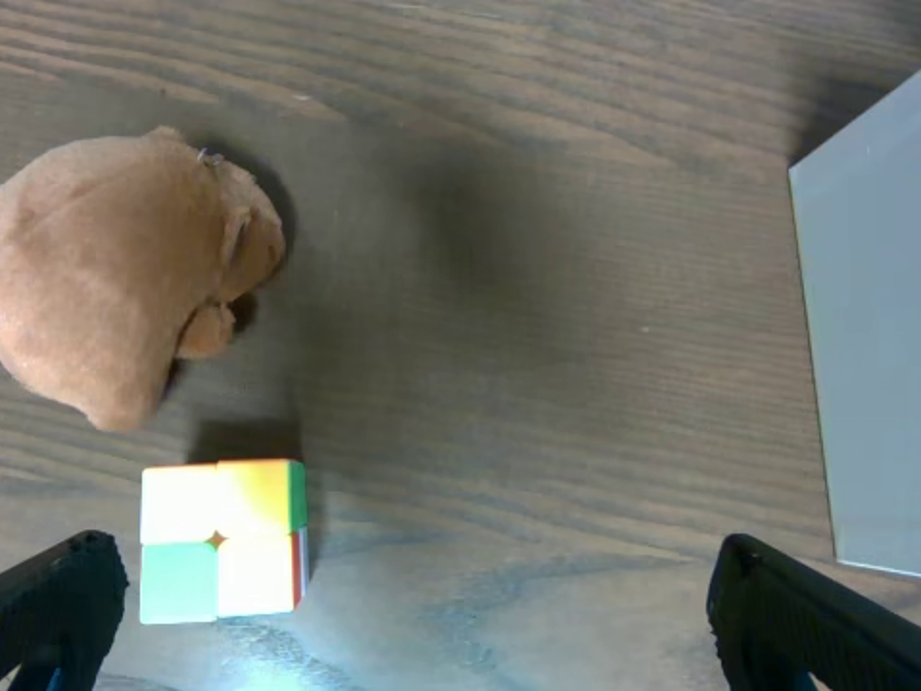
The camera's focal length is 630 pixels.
Question: For someone looking through this camera's viewfinder, is the brown plush toy on their left or right?
Answer: left

Question: Would swinging the camera right bring the brown plush toy closer to the middle of the image?
Answer: no

